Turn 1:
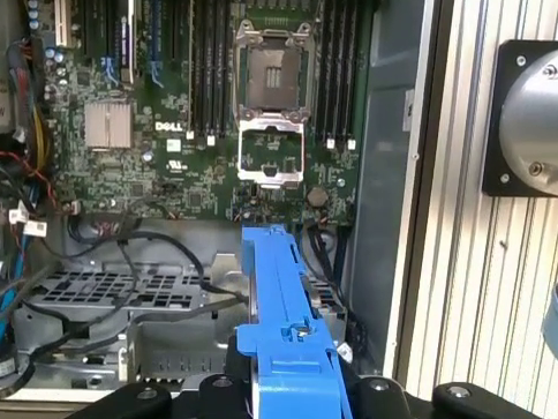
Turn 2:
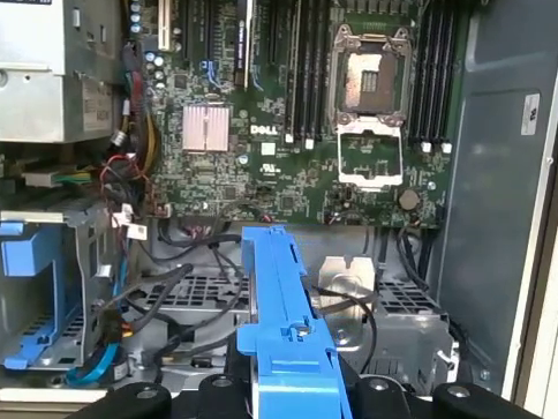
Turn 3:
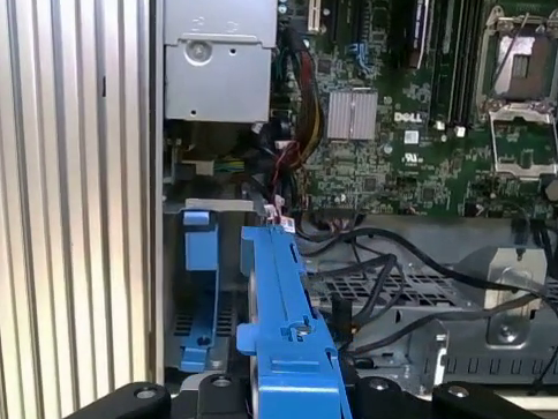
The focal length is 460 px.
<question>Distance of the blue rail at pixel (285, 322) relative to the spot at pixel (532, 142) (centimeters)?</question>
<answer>Close to 42.1 cm.</answer>
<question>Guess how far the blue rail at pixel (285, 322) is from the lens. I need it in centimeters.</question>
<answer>Looks like 13.5 cm.</answer>
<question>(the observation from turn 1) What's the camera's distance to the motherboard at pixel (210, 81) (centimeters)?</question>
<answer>The depth is 44.0 cm.</answer>
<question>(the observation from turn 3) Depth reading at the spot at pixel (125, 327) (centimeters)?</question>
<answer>Close to 48.8 cm.</answer>
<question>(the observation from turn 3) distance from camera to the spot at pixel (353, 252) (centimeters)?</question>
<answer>I'd estimate 47.7 cm.</answer>
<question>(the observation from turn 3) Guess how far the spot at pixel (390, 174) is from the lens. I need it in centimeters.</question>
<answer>Looks like 45.7 cm.</answer>
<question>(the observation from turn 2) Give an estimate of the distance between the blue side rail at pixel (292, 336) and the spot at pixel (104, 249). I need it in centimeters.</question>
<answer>Just about 30.9 cm.</answer>
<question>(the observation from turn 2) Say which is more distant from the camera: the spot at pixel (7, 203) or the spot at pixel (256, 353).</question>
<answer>The spot at pixel (7, 203), by depth.</answer>
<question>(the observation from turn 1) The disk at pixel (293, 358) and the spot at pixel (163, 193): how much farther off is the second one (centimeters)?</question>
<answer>The spot at pixel (163, 193) is farther by 34.4 cm.</answer>
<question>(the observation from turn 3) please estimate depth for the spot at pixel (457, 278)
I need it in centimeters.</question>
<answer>42.1 cm from the camera.</answer>
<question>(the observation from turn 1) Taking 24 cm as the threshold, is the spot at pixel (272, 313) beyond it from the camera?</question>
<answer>no</answer>
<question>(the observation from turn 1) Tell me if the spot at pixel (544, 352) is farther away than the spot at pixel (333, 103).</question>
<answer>yes</answer>
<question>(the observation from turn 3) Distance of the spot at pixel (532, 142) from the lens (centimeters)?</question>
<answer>46.3 cm, roughly.</answer>
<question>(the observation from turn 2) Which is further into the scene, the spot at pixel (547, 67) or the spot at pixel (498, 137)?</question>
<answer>That would be the spot at pixel (498, 137).</answer>
